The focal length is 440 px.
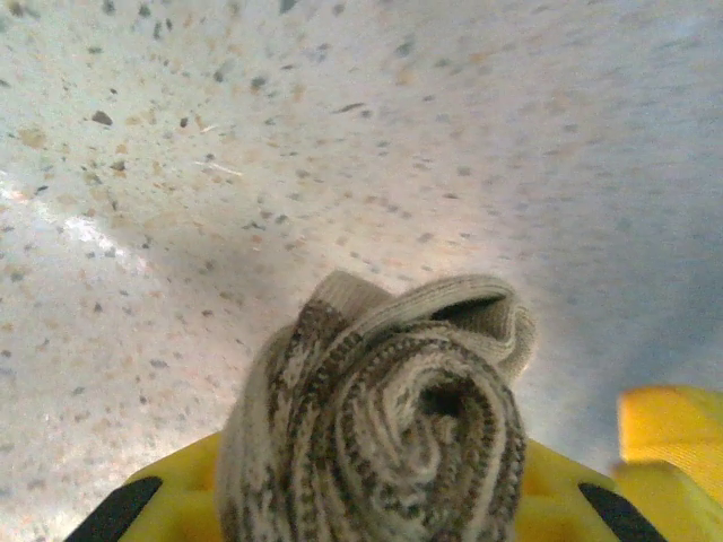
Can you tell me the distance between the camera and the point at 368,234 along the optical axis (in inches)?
4.78

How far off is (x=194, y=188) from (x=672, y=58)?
0.142m

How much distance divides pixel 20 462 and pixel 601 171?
19.6 cm

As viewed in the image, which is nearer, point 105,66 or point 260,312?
point 105,66

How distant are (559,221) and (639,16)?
64 millimetres

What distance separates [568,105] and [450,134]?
0.131 feet

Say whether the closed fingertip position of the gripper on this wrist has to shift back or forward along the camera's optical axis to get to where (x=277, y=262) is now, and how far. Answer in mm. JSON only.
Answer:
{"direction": "forward", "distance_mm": 21}

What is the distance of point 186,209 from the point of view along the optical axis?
95 millimetres

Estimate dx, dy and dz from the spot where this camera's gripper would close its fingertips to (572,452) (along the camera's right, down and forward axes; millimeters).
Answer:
(166, 110, 253)

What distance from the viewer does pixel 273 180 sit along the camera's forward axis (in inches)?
3.92

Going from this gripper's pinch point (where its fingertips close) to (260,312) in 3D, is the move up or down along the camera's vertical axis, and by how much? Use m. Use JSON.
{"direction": "up", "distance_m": 0.023}

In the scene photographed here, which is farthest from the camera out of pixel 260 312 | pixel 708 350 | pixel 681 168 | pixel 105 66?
pixel 708 350

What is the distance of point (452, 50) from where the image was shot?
0.326ft

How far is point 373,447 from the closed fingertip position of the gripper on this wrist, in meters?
0.036

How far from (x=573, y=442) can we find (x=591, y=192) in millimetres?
248

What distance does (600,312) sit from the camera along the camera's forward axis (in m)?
0.215

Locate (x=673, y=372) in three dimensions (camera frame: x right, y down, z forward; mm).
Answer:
(239, 78, 333)

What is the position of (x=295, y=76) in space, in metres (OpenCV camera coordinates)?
(-0.013, -0.039, 0.088)

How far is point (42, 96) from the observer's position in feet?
0.239

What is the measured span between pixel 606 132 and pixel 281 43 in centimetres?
10.8

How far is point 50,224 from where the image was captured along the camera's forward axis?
85 millimetres

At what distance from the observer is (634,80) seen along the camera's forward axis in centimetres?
12.9

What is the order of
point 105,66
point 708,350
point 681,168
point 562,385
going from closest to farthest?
point 105,66 < point 681,168 < point 562,385 < point 708,350

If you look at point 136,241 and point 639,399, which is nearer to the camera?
point 136,241

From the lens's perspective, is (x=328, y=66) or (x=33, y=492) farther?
(x=33, y=492)

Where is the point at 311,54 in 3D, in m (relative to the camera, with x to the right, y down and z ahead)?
(-0.010, -0.043, 0.087)

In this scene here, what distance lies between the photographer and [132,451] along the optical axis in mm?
132
